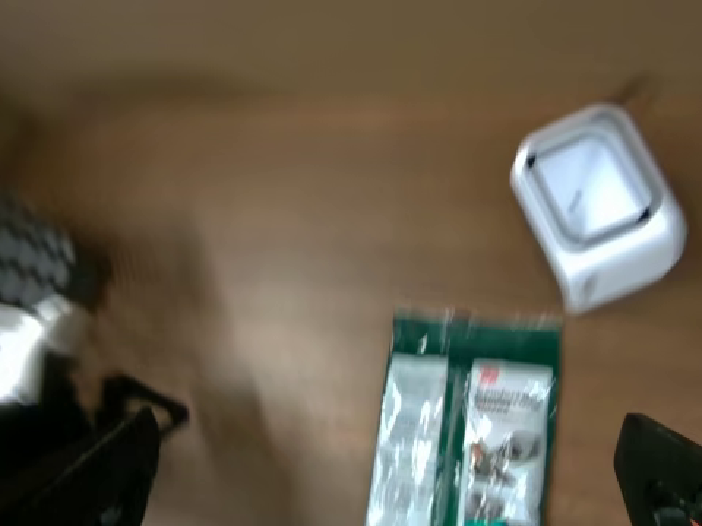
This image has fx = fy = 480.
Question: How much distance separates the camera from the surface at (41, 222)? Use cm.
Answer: That's 55.3 centimetres.

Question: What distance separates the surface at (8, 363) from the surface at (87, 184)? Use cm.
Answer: My estimate is 42.7 centimetres.

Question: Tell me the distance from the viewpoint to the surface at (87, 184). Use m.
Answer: It's 0.702 metres away.

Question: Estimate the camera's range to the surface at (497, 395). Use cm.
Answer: I'd estimate 36.9 centimetres.

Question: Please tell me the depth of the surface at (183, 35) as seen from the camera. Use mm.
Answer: That's 558 millimetres.

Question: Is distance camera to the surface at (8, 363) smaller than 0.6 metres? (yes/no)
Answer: Yes.

